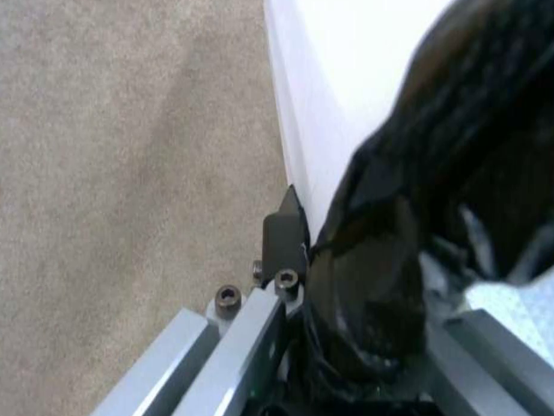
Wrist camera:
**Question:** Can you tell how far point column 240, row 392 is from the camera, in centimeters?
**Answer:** ~6.6 centimeters.

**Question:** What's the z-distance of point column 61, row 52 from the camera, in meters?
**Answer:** ~0.373 meters.

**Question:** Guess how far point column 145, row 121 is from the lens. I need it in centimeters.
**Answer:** ~40.4 centimeters.

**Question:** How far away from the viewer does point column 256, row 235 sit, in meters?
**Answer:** ~0.451 meters.

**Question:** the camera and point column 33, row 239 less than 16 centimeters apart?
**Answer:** No.

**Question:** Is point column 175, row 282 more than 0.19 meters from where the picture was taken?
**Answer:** Yes.

